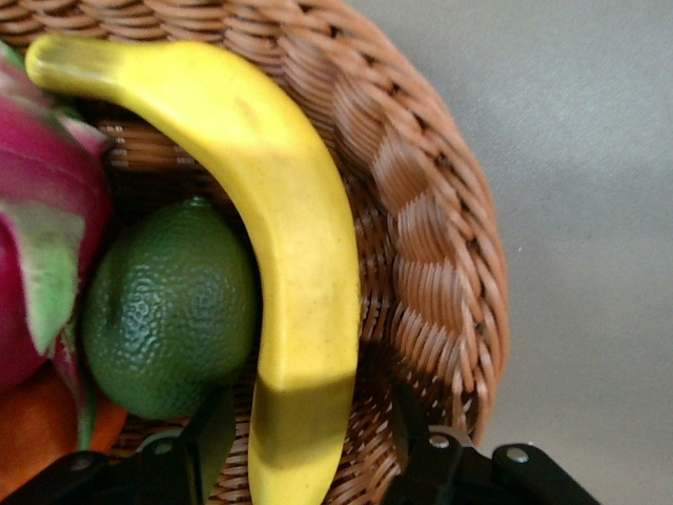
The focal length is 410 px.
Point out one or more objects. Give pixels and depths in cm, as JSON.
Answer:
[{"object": "long curved yellow banana", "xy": [285, 263], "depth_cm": 13.9}, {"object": "dark green bumpy round fruit", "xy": [168, 311], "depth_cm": 13.6}]

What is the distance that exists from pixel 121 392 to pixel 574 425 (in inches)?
8.35

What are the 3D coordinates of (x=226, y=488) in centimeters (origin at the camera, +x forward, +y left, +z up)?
(18.8, 5.2, -10.9)

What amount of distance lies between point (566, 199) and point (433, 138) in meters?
0.100

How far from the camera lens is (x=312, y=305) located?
142 mm

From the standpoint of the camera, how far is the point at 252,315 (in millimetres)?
151

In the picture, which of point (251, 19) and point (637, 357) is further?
point (637, 357)

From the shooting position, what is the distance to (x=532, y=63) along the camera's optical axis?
0.568 ft

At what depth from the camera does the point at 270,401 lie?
0.475 ft

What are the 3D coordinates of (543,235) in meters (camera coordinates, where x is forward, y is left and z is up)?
(0.188, -0.095, 0.009)

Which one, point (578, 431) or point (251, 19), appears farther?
point (578, 431)

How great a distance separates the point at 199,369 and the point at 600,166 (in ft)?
0.615

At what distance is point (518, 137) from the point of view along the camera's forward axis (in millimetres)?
180

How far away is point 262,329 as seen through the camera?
15.3 cm

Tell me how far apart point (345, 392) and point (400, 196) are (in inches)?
3.01

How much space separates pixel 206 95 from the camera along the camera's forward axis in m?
0.129

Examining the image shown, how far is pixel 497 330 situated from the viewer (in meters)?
0.129

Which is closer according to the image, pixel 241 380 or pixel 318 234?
pixel 318 234
